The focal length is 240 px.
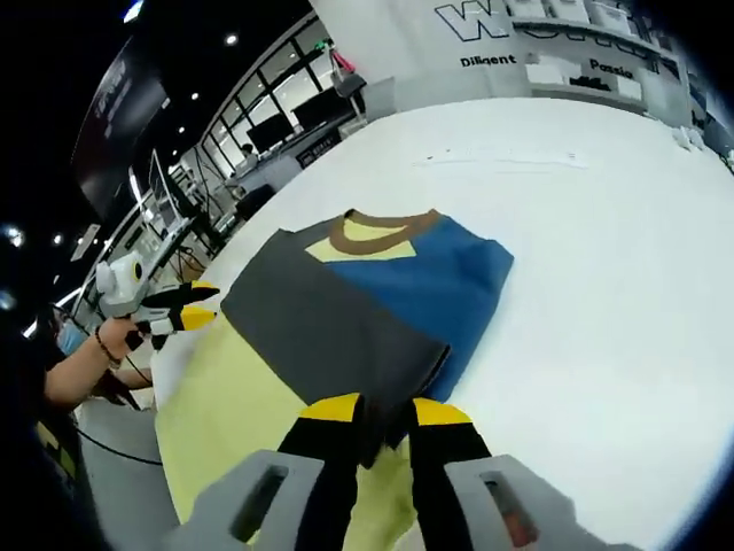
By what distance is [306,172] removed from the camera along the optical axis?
64.2 centimetres

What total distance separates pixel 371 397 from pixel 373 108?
8.049ft

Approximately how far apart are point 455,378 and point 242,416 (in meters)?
0.186

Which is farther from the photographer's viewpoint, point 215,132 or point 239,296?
point 215,132

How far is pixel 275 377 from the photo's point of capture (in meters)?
0.187

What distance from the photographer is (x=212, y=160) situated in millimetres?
4282

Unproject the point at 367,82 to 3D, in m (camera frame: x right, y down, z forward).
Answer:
(-0.144, -2.040, 1.760)

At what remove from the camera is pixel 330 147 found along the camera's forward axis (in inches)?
79.45

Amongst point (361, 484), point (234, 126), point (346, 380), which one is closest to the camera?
point (361, 484)

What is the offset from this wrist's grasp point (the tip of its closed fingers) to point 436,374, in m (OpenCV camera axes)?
(0.020, -0.006, 0.001)

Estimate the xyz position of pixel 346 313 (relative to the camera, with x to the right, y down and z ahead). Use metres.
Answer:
(-0.028, 0.022, 0.193)

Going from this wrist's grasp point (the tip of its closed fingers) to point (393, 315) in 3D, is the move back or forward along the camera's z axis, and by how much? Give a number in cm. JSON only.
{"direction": "forward", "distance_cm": 4.5}

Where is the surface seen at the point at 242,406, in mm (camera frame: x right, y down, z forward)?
(-129, 111, 177)

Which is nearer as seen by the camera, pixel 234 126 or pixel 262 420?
pixel 262 420

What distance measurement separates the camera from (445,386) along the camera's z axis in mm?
127

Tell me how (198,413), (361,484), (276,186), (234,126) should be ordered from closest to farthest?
(361,484) → (198,413) → (276,186) → (234,126)

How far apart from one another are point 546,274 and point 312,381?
193mm

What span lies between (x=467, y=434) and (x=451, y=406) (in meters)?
0.022

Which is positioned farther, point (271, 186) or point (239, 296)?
point (271, 186)

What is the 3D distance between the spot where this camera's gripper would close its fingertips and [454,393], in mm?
33

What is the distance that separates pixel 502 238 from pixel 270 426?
25.1cm

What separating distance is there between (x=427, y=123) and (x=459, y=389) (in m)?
0.665

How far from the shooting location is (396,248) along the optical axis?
0.226 meters

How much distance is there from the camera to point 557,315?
12.9cm

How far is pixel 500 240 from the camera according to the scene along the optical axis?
190 mm

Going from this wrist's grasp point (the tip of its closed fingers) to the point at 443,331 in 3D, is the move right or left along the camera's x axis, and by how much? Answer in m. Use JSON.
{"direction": "right", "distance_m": 0.027}

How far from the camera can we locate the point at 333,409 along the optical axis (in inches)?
3.60
